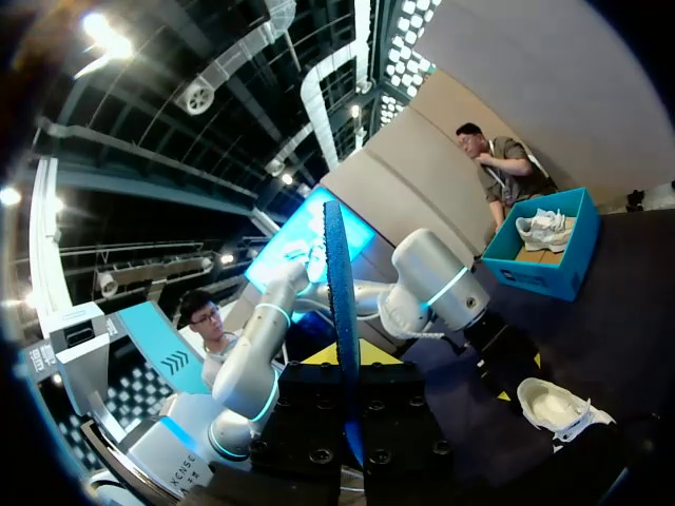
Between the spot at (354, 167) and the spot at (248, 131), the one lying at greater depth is the spot at (248, 131).
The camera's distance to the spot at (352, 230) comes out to 6.1 feet.
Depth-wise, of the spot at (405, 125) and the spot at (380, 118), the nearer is the spot at (405, 125).
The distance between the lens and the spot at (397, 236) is 6.6 feet.
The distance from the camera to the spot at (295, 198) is 23.5 feet.
